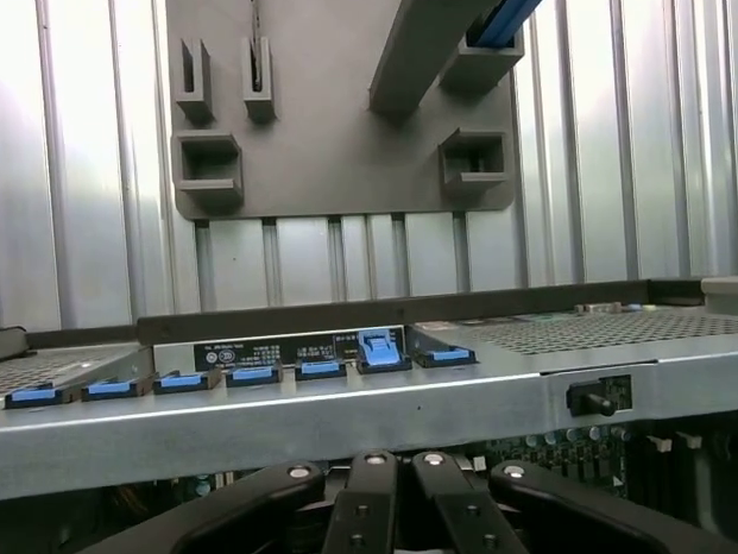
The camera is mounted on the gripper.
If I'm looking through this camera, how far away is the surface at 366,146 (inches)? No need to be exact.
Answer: Roughly 11 inches
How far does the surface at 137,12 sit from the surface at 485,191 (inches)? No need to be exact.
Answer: Roughly 9 inches
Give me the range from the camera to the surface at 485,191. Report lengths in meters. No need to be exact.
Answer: Roughly 0.29 meters
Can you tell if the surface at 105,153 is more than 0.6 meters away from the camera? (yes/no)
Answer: No
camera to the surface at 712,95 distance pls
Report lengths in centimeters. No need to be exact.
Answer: Roughly 32 centimeters
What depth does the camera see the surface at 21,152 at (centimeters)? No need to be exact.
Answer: Roughly 27 centimeters
